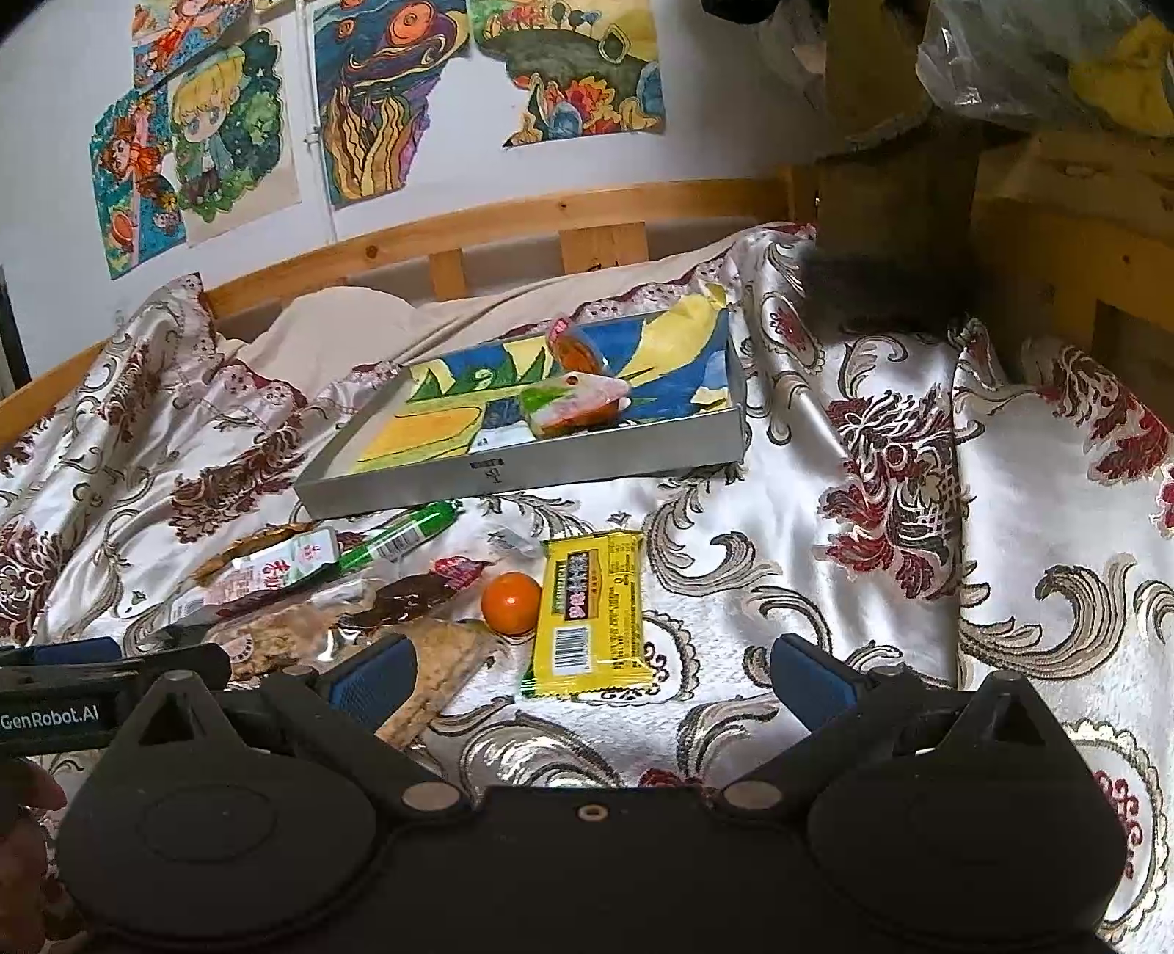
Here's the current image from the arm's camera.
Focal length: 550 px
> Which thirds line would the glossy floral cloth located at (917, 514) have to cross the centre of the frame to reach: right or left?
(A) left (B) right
A
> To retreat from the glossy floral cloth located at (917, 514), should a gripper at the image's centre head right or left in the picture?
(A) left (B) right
A
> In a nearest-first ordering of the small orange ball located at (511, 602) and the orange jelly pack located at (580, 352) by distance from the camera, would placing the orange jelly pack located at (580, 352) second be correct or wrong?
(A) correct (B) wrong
A
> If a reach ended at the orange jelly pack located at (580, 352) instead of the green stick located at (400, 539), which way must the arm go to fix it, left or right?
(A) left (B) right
A
